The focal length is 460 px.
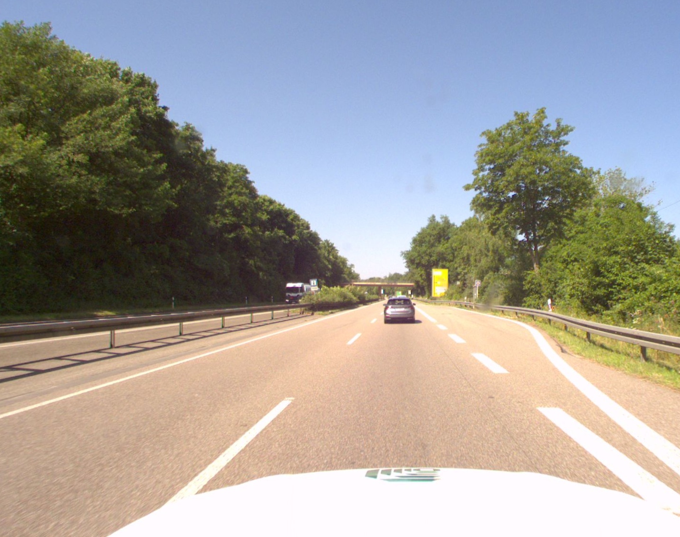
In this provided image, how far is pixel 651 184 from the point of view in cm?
5564

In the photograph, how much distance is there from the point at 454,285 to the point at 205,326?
184 ft

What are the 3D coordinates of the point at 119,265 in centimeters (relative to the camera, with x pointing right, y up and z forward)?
(-1835, 10, 4194)

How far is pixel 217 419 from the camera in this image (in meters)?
5.99

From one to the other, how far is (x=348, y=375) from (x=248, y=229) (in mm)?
62788

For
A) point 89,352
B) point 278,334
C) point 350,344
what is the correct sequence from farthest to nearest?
point 278,334
point 350,344
point 89,352

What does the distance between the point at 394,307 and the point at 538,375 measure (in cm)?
1553

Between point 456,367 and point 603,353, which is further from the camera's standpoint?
point 603,353

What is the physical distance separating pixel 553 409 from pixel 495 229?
2650 cm

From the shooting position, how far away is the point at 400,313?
2358 centimetres

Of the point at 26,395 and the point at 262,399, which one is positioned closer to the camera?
the point at 262,399

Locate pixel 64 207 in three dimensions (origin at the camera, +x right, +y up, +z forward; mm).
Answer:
(-18119, 3929, 33805)

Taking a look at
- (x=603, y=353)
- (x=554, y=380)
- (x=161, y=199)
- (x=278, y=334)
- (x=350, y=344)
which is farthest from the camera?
(x=161, y=199)

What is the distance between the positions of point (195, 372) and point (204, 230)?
2046 inches

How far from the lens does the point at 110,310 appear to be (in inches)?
1503

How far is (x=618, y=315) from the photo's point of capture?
12766 millimetres

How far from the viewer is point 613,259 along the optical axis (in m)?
14.6

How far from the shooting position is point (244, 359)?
462 inches

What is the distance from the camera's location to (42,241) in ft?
114

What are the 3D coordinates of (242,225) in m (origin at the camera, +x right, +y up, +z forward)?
(-14.26, 6.30, 73.28)

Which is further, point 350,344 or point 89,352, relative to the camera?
point 350,344

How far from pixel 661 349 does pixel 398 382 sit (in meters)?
5.02

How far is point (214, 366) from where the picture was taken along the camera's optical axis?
35.0 feet
